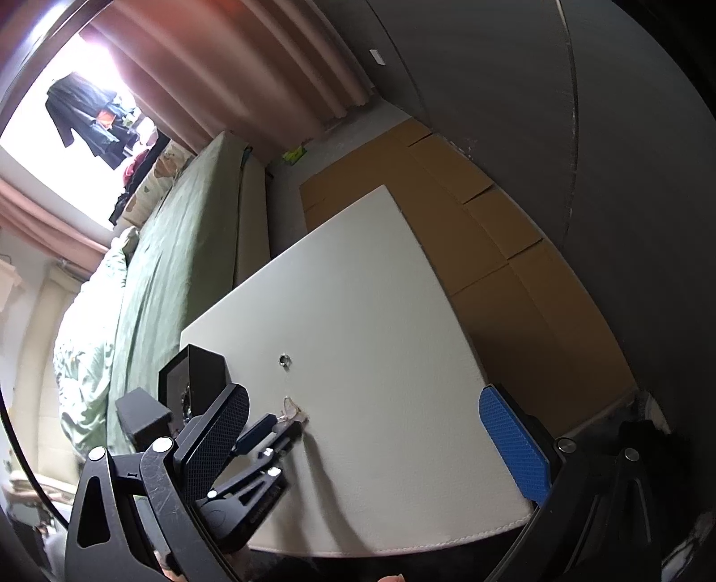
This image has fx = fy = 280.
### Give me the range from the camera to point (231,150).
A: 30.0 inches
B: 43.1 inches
B

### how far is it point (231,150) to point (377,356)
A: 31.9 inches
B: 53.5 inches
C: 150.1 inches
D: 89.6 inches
B

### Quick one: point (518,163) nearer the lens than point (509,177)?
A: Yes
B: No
A

